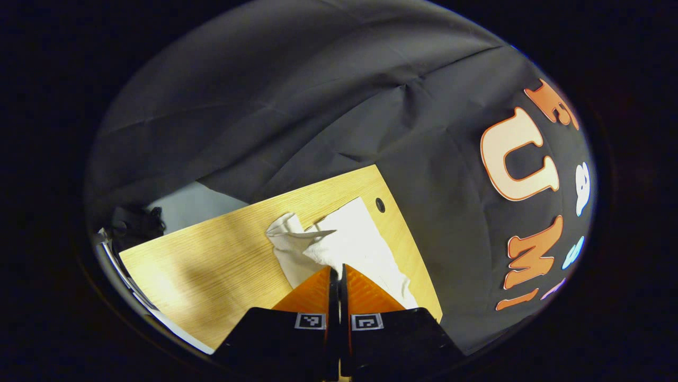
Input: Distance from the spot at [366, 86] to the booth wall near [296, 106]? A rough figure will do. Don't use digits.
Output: Twenty-one centimetres
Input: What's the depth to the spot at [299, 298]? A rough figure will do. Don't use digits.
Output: Eight centimetres
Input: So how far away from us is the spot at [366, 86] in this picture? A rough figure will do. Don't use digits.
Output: Thirty-nine centimetres
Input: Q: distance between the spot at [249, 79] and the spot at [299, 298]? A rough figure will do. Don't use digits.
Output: Forty-five centimetres
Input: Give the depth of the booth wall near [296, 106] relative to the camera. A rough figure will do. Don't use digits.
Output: Forty-two centimetres
